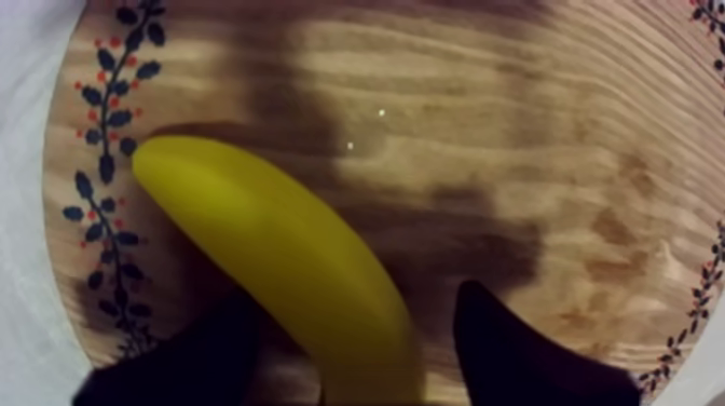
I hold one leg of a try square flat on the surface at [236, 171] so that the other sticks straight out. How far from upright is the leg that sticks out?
58 degrees.

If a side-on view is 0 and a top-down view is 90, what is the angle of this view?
72 degrees.

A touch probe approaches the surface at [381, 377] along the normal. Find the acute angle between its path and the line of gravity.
16 degrees.

